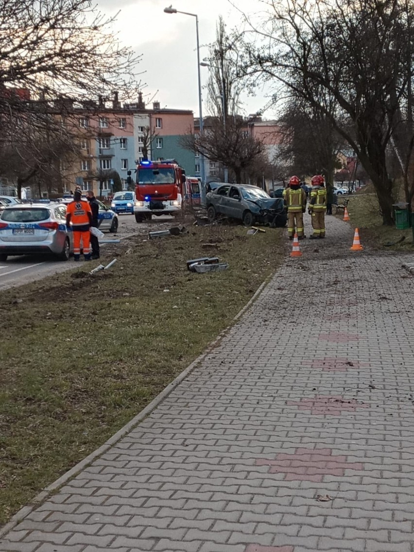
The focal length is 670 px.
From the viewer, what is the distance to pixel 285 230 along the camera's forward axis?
88.0ft

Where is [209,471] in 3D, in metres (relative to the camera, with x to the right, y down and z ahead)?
(0.02, 1.27, 4.36)

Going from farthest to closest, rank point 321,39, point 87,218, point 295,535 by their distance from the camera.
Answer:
point 321,39, point 87,218, point 295,535

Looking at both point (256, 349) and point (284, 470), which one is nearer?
point (284, 470)

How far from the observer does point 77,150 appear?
29.3 feet

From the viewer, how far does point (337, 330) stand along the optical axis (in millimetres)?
8758

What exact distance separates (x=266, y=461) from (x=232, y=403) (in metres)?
1.40

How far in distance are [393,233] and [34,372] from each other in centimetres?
1636

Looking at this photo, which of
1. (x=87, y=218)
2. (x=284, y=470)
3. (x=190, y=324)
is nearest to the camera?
(x=284, y=470)

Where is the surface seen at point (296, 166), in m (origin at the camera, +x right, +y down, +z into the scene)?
(8.74, -10.69, 65.56)

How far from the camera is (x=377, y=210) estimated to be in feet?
95.7

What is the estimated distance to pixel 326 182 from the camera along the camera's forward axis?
49031 millimetres

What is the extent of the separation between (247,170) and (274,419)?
48.1 metres

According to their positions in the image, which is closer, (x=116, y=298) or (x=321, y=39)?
(x=116, y=298)

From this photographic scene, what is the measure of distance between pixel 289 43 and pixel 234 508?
65.2ft

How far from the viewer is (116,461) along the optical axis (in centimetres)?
459

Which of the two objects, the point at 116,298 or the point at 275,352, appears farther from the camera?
the point at 116,298

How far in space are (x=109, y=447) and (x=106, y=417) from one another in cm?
78

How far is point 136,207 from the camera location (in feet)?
114

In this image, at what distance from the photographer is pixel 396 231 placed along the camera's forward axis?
70.4 ft

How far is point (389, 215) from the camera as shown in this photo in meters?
23.6

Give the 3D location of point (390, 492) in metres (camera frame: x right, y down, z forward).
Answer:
(1.08, 1.27, 3.92)

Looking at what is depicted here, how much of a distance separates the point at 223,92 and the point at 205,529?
4640 cm
